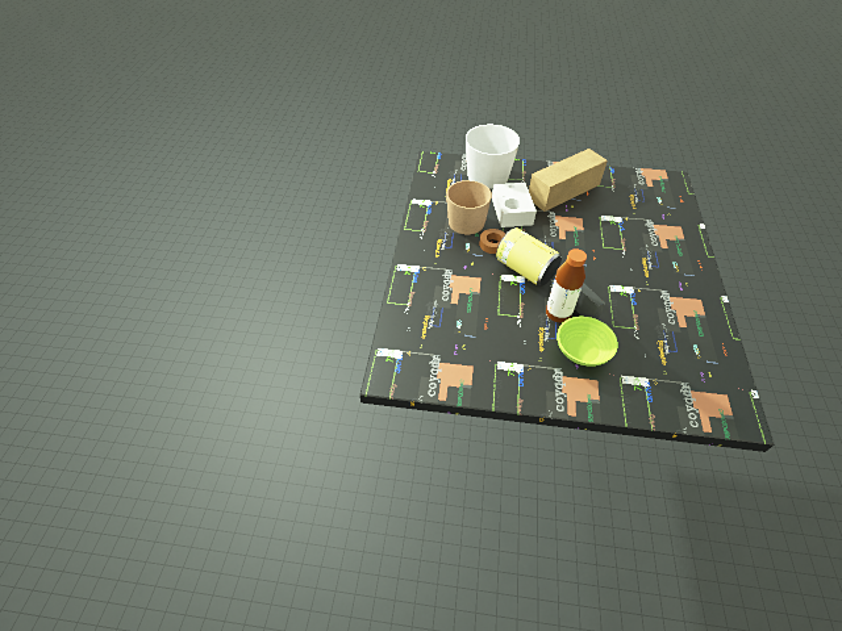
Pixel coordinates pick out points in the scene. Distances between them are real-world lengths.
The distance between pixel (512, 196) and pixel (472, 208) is 13.5 cm.
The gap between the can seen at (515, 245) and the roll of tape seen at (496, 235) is 1.1 cm.
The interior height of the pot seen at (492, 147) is 9.7 cm.
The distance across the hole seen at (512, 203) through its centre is 3.6 cm.
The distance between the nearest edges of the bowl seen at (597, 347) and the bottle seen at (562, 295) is 1.6 cm.
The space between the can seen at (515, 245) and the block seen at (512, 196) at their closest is 7.0 cm.
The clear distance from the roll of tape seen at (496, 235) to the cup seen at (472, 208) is 1.8 cm.
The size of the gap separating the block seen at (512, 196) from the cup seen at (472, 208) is 2.8 cm.
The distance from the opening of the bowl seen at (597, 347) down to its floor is 3.0 cm.
